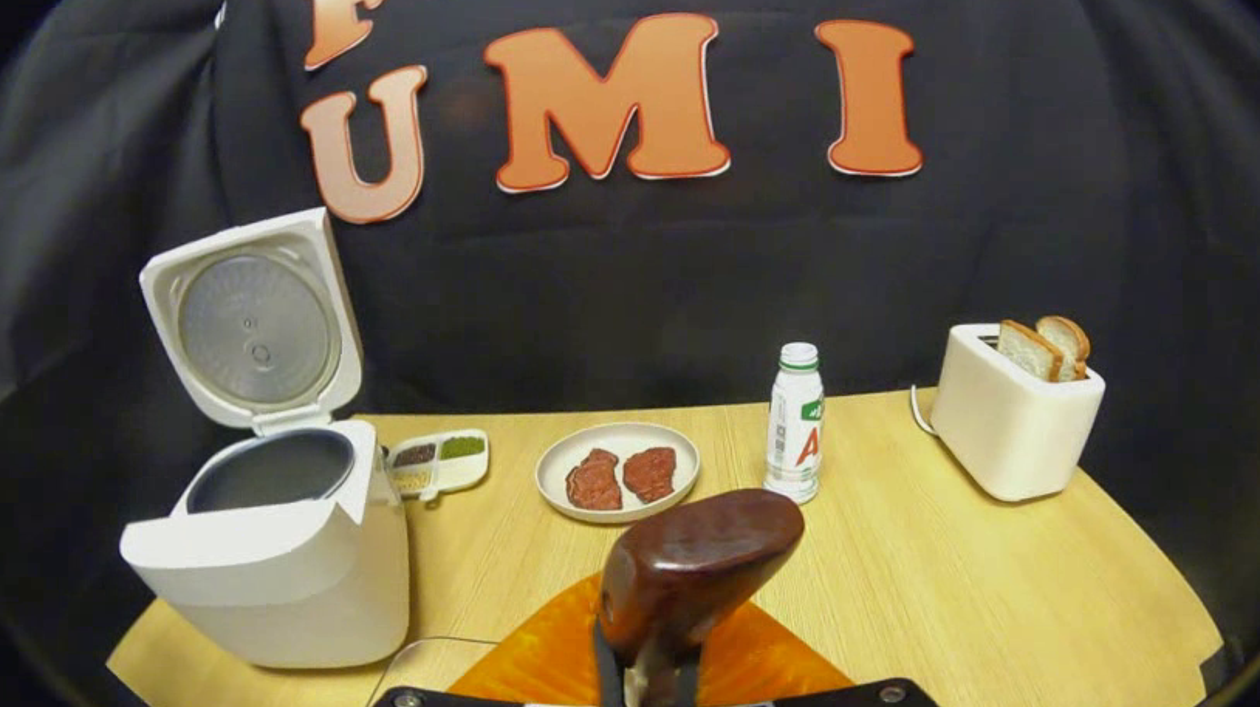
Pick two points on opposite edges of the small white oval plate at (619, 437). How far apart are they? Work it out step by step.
True span: about 20.3 cm
Edge pixels: (536, 473), (697, 473)
Span in the image = 697 - 536 = 161 px
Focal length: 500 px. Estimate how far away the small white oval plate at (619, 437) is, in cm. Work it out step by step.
Distance from the camera = focal length * true span / span in the image = 500 * 20.3 / 161 = 63.0 cm
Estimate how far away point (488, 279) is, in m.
0.814
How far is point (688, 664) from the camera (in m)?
0.084
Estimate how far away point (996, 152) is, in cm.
61.5
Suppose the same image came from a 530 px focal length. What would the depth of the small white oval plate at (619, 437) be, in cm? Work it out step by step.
Distance from the camera = focal length * true span / span in the image = 530 * 20.3 / 161 = 66.8 cm
